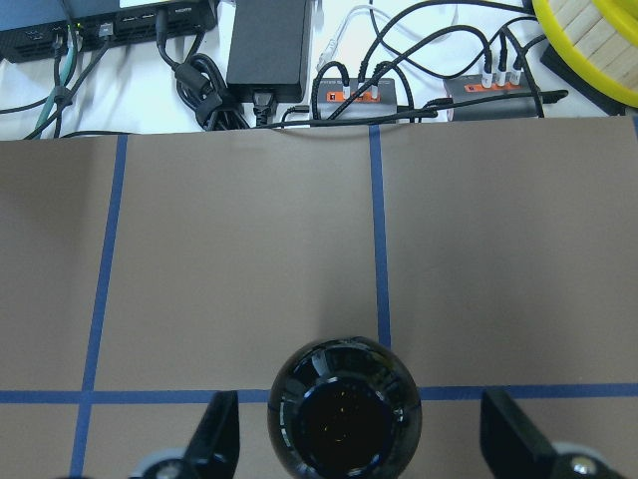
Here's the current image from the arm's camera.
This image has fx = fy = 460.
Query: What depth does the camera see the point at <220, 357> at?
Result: 37.4 centimetres
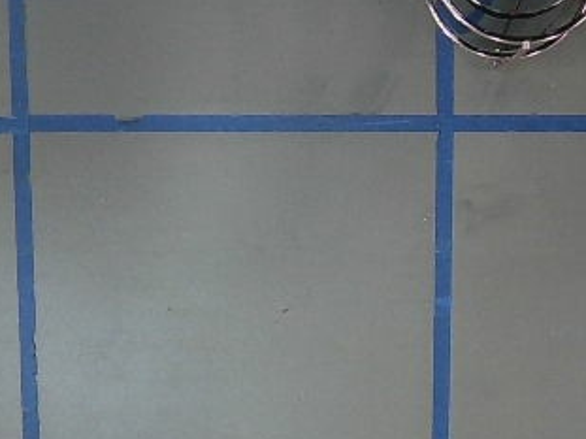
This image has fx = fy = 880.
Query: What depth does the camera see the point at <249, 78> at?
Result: 51.6 centimetres
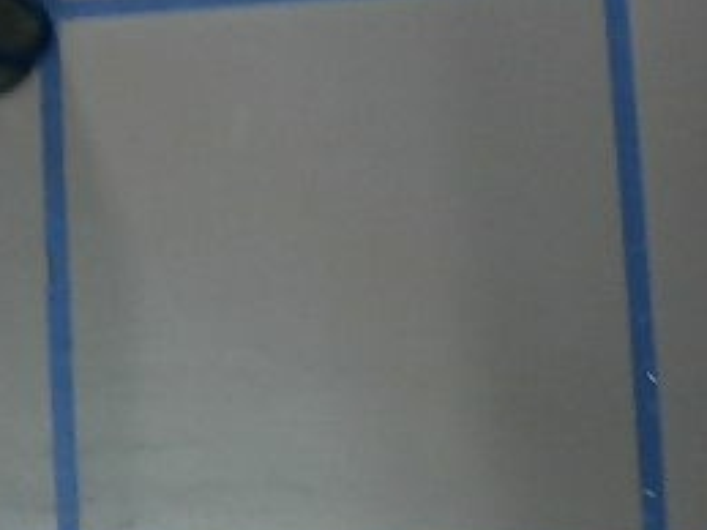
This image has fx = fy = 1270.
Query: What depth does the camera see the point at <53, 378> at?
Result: 52.0 centimetres
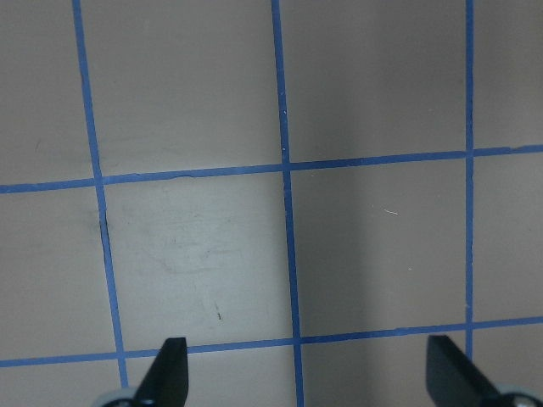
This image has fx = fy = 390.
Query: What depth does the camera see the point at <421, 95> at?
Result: 50.4 centimetres
